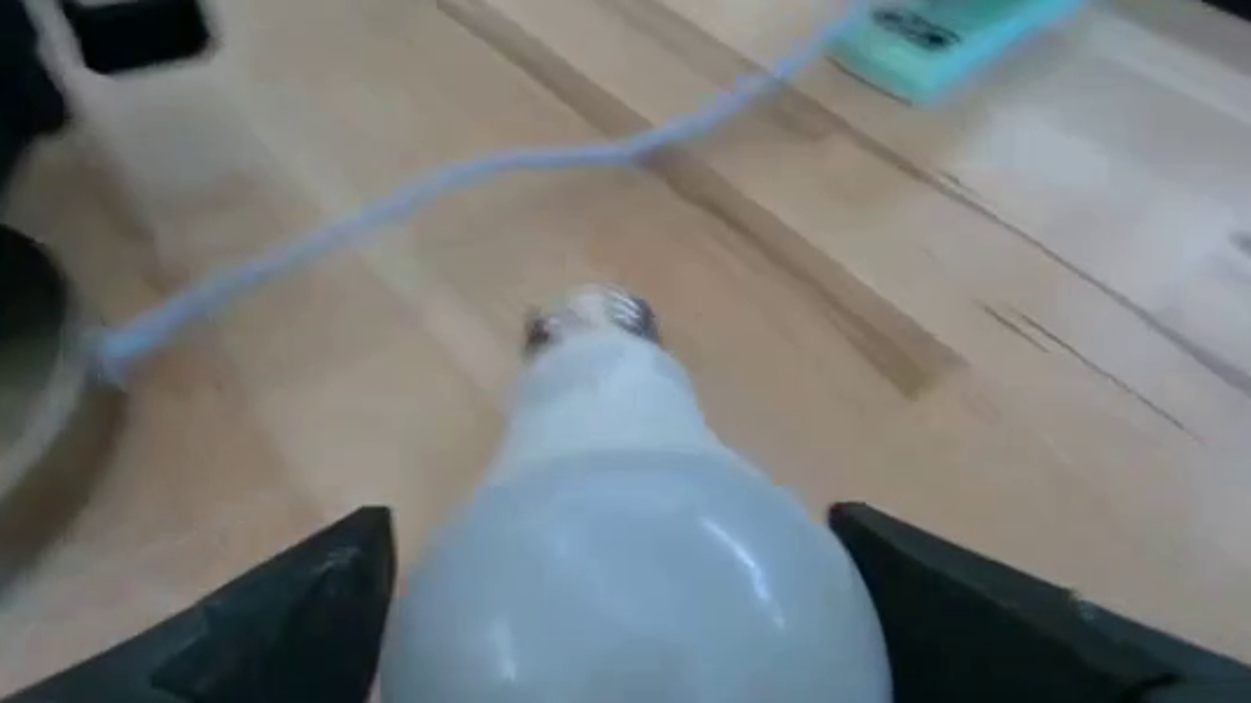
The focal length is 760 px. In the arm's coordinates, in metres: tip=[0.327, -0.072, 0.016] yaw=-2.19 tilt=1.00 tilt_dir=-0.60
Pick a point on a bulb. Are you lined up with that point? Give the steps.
Bulb: at (638, 676)
Going straight down, the gripper lands at: (619, 550)
Gap right in the image: about -0.001 m
Gap up in the image: about -0.026 m
Image right, in the arm's axes = (cos(yaw), sin(yaw)) = (cos(-2.19), sin(-2.19)) = (-0.580, -0.814)
Image up, in the arm's axes = (-sin(yaw), cos(yaw)) = (0.814, -0.580)
Move = gap right * image right + gap up * image up = -0.001 * (-0.580, -0.814) + (-0.026) * (0.814, -0.580) = (-0.021, 0.016) m
Target = tip + move = (0.327, -0.072) + (-0.021, 0.016) = (0.306, -0.056) m
Distance to move = sqrt((-0.021)^2 + 0.016^2) = 0.026 m
Lined up (within 0.02 m)? 0.026 >= 0.02, so no
